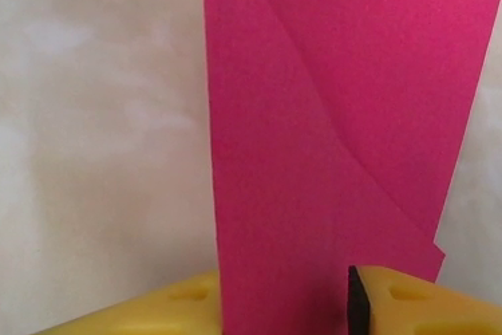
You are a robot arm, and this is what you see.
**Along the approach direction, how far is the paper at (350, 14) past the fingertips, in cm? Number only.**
5.7

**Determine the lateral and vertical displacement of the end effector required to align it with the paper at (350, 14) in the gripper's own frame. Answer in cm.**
1.2 right; 3.3 up

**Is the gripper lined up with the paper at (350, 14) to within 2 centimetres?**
No

